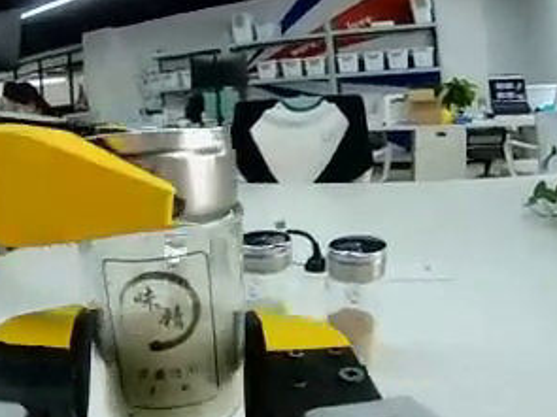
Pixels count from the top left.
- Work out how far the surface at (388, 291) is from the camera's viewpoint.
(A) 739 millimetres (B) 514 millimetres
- (B) 514 millimetres
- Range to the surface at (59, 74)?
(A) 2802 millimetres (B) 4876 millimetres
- (B) 4876 millimetres
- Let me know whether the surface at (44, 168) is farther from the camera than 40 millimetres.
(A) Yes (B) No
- (A) Yes
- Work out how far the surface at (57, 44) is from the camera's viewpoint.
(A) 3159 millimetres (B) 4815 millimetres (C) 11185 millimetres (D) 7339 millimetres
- (B) 4815 millimetres
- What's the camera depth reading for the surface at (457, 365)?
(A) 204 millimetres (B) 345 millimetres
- (B) 345 millimetres
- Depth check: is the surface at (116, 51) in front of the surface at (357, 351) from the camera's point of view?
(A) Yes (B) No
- (B) No
